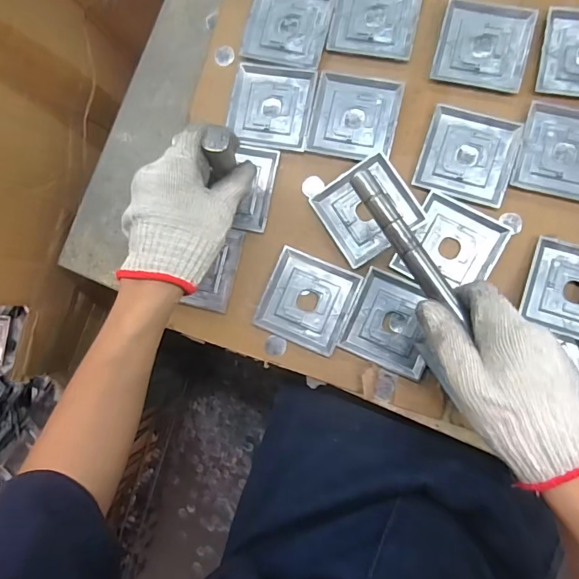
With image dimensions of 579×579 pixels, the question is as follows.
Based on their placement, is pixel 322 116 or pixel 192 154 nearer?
pixel 192 154

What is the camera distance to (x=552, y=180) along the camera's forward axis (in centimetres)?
41.9

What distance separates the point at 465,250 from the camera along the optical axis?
423mm

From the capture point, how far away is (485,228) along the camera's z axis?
0.421 meters

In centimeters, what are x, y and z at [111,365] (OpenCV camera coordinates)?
(-14.3, 6.1, 33.7)

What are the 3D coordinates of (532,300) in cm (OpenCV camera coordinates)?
(23.5, 1.1, 40.5)

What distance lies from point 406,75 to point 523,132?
0.433 ft

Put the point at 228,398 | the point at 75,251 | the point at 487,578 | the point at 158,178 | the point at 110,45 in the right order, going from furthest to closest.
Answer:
the point at 228,398 > the point at 110,45 > the point at 75,251 > the point at 487,578 > the point at 158,178

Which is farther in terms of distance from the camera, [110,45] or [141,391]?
[110,45]

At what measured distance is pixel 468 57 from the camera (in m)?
0.437

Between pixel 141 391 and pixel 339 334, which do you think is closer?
pixel 141 391

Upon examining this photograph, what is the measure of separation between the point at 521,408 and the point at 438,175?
0.832ft

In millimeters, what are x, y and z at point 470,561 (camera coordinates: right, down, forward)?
(179, 268, 413)

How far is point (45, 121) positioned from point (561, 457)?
644mm

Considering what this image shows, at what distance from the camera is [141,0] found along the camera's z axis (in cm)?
62.2

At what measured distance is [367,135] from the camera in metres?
0.446

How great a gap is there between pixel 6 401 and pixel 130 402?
0.558 meters

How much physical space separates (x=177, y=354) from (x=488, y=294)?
2.311 ft

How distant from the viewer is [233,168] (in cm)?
39.0

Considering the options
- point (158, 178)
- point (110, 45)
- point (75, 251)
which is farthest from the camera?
point (110, 45)

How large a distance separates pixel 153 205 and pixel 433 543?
0.411m

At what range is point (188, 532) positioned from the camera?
45.34 inches

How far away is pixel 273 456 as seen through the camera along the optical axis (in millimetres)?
480
